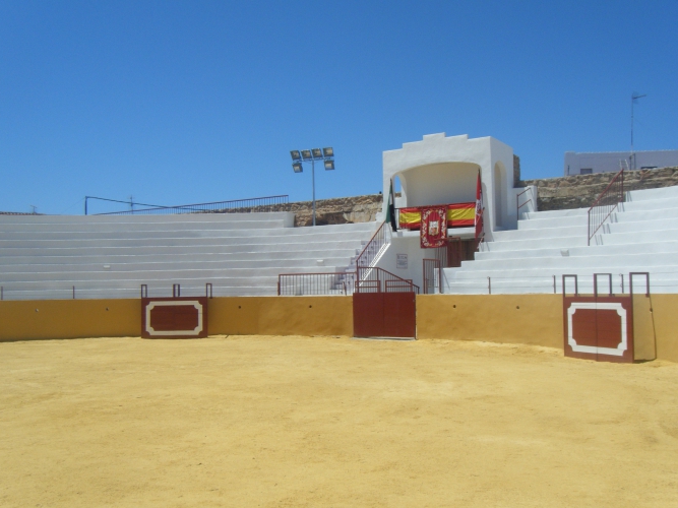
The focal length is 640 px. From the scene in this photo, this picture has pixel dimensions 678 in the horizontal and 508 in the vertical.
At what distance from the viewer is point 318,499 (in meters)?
5.33

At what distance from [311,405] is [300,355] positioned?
227 inches

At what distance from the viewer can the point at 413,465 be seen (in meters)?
6.15

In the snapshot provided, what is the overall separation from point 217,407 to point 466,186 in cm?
1727

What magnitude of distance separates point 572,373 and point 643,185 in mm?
13167

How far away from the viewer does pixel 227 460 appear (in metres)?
6.46

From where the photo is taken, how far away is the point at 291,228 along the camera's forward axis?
25.9 metres

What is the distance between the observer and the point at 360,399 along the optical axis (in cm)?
947

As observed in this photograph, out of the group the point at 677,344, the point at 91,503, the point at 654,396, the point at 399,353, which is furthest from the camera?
the point at 399,353

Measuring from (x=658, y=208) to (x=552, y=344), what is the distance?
6393 mm

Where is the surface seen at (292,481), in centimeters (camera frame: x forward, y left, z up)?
(581, 43, -207)

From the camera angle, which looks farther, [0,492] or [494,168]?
[494,168]

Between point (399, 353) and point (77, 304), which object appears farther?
point (77, 304)

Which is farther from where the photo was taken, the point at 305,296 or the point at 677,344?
the point at 305,296

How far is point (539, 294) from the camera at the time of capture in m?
15.0

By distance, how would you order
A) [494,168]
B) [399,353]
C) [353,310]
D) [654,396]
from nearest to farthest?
[654,396]
[399,353]
[353,310]
[494,168]

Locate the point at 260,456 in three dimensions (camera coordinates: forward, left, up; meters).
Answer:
(6.58, 0.81, -2.10)

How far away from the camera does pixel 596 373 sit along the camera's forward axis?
11.5 m

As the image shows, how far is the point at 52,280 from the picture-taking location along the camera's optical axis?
23170 millimetres

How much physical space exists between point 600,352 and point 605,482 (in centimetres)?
796

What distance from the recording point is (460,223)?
22.1 m

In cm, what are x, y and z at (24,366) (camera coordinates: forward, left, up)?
(1397, 688, -246)

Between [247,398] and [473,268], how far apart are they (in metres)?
11.2
